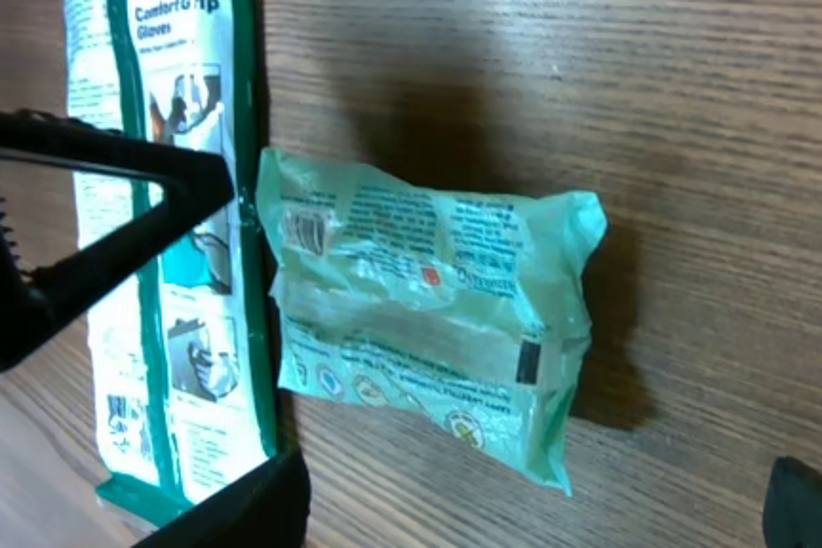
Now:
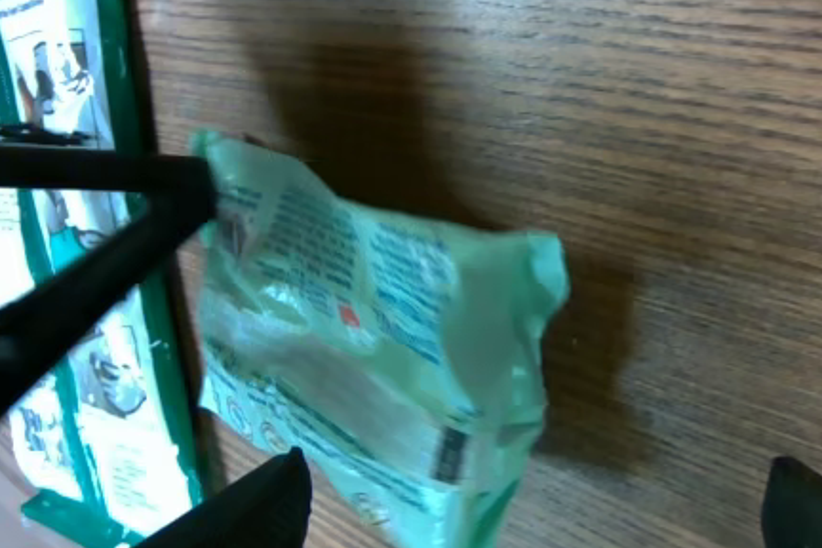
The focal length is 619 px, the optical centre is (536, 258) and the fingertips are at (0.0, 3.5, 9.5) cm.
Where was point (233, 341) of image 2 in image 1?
[320, 318]
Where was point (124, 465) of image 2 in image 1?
[206, 446]
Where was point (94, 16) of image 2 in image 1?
[230, 54]
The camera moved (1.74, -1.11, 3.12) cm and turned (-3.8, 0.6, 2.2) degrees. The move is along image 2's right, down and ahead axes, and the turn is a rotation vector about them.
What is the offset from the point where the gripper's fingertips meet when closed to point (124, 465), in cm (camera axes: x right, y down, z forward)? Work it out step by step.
Match in image 1: (206, 446)
Lens distortion: small
Without the rotation = (206, 446) rotated by (3.8, -0.6, -2.2) degrees = (210, 415)
Parallax in x = 210 − 124 = 86 px
Pixels from centre = 210 − 536 = -326 px
Depth = (focal length × move right − pixels from centre × move ahead) ÷ parallax = (619 × 1.74 − (-326) × 3.12) ÷ 86 = (1077.06 − (-1017.12)) ÷ 86 = 2094.18 ÷ 86 = 24.4 cm
Right of the camera ≈ -16.4 cm
Down from the camera ≈ 8.2 cm
From the fingertips = (right, down, depth) − fingertips = (-16.4, 8.2, 24.4) − (0.0, 3.5, 9.5) = (-16.4, 4.7, 14.9) cm
Would the fingertips close on that exact spot? no
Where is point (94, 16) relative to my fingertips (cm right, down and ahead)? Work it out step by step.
Match in image 1: (230, 54)
Lens distortion: small
Without the rotation = (230, 54) rotated by (3.8, -0.6, -2.2) degrees = (206, 19)
Parallax in x = 206 − 94 = 112 px
Pixels from centre = 206 − 536 = -330 px
Depth = (focal length × move right − pixels from centre × move ahead) ÷ parallax = (619 × 1.74 − (-330) × 3.12) ÷ 112 = (1077.06 − (-1029.6)) ÷ 112 = 2106.66 ÷ 112 = 18.8 cm
Right of the camera ≈ -13.6 cm
Down from the camera ≈ -7.5 cm
From the fingertips = (right, down, depth) − fingertips = (-13.6, -7.5, 18.8) − (0.0, 3.5, 9.5) = (-13.6, -11.0, 9.3) cm
Would the fingertips close on that exact spot? no
